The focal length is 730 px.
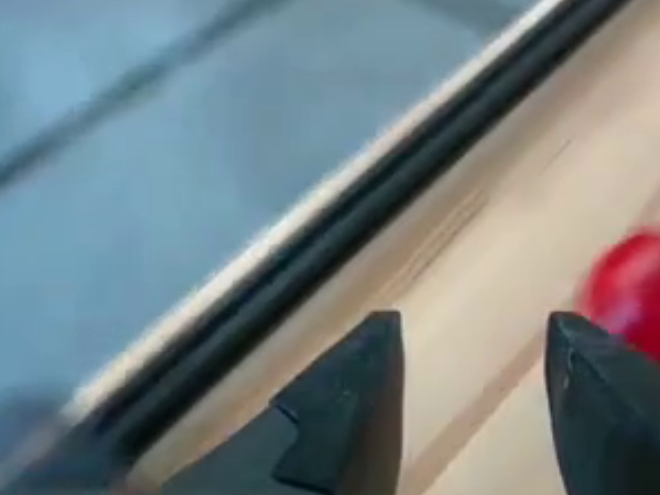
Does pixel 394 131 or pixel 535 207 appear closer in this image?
pixel 535 207

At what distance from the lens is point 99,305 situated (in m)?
1.47

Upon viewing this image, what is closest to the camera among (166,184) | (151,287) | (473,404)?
(473,404)

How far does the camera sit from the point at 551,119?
0.36 m

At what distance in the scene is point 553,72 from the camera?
0.38 meters

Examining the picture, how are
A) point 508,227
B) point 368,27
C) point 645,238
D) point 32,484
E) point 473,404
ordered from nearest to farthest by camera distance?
1. point 32,484
2. point 645,238
3. point 473,404
4. point 508,227
5. point 368,27

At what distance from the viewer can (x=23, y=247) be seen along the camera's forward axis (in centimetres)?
160.2

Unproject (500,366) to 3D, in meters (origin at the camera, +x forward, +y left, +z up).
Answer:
(0.287, -0.069, -0.048)

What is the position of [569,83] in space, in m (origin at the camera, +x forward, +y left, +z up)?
(0.372, -0.128, 0.087)

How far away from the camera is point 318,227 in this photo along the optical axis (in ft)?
1.07

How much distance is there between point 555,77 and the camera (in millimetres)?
377

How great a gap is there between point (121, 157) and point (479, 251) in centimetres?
149.9

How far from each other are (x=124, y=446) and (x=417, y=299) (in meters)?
0.13

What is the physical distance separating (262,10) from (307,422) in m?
1.99

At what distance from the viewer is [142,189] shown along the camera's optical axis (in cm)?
163.6

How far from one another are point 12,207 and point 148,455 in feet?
5.02

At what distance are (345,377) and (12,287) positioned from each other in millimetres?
1598

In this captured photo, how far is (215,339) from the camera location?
0.30 metres

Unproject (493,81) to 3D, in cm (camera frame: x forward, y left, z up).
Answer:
(35.9, -8.3, 8.4)

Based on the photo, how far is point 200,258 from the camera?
1485mm

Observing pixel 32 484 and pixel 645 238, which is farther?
pixel 645 238

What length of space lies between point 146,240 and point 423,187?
1267 millimetres

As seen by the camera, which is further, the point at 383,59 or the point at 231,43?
the point at 231,43
